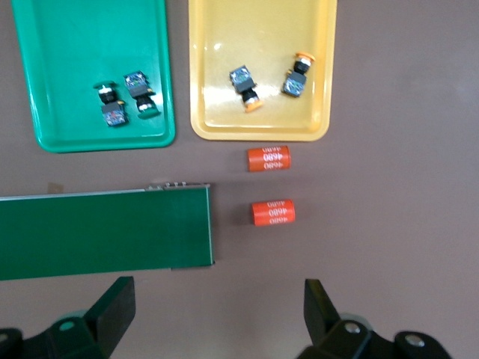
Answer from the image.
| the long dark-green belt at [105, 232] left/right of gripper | Left. |
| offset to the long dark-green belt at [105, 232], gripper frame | 9.1 inches to the left, 3.0 inches down, 13.8 inches forward. |
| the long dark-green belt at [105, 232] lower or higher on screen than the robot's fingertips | Higher. |
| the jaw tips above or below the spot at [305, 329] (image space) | Above. |
